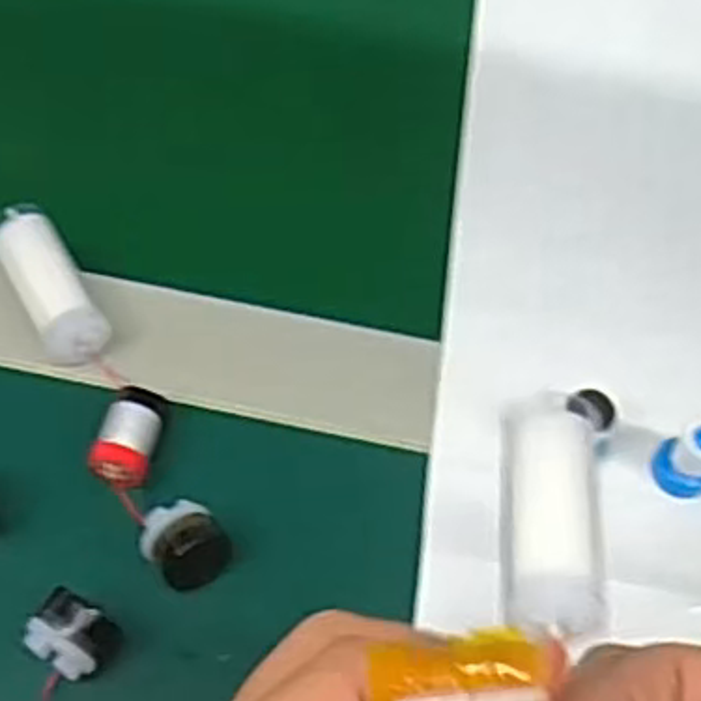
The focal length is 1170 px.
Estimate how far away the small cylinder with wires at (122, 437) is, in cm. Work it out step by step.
Edges: (146, 390), (111, 485)
Physical size ≈ 3.1 cm
Apparent size = √((146 - 111)² + (485 - 390)²) = 101 px
Distance from the camera = focal length × physical size / apparent size = 1170 × 3.1 / 101 = 35.9 cm
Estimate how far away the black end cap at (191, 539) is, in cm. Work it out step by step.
Edges: (154, 506), (214, 580)
Physical size ≈ 2.8 cm
Apparent size = √((214 - 154)² + (580 - 506)²) = 95 px
Distance from the camera = focal length × physical size / apparent size = 1170 × 2.8 / 95 = 34.5 cm
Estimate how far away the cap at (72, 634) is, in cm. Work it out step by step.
Edges: (37, 607), (109, 662)
Physical size ≈ 2.5 cm
Apparent size = √((109 - 37)² + (662 - 607)²) = 91 px
Distance from the camera = focal length × physical size / apparent size = 1170 × 2.5 / 91 = 32.1 cm
